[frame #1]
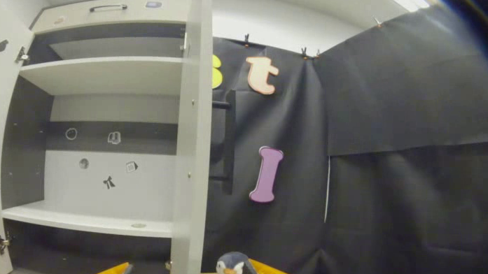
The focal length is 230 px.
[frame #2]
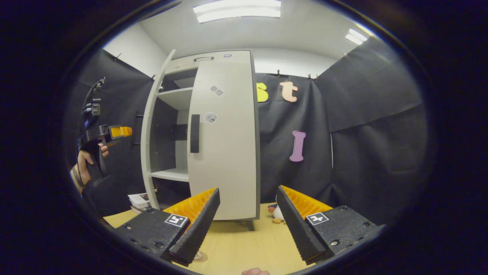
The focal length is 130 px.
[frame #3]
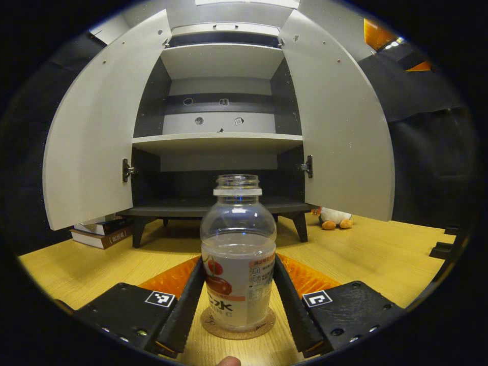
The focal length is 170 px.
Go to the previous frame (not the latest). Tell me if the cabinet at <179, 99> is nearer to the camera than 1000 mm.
yes
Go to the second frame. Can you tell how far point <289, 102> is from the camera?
1034 mm
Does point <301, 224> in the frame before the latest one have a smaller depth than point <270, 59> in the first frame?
yes
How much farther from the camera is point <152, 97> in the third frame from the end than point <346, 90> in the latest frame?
537 mm
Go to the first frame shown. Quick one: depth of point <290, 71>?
1233 mm
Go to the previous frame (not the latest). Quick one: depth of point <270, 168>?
1006 mm
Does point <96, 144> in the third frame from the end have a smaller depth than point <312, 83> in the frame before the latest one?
yes
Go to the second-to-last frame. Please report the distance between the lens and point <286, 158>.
1004 mm
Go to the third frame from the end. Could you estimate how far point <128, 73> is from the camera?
539 mm
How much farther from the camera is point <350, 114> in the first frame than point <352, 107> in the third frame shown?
838 mm
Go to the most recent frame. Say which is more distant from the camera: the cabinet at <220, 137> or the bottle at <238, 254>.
the cabinet
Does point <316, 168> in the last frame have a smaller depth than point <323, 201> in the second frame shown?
yes
